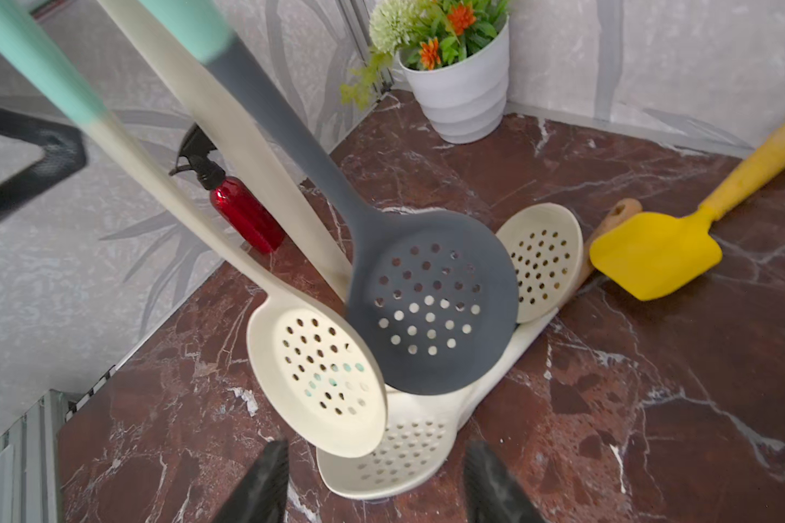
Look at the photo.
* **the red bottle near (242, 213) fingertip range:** 16.9 inches
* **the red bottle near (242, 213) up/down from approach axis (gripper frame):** down 3.5 inches
